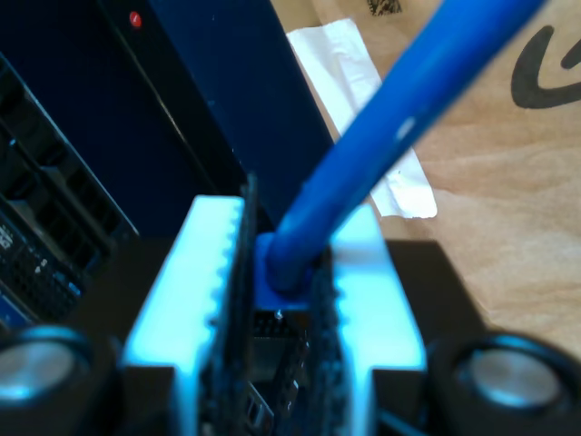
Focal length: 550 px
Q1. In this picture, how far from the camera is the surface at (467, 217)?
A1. 39.5 cm

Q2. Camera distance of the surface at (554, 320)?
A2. 42.5 cm

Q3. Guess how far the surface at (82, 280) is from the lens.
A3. 29.4 cm

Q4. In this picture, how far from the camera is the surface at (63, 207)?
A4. 28.2 cm

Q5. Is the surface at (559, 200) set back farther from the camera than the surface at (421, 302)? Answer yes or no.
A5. yes

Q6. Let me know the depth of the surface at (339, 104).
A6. 36.0 cm

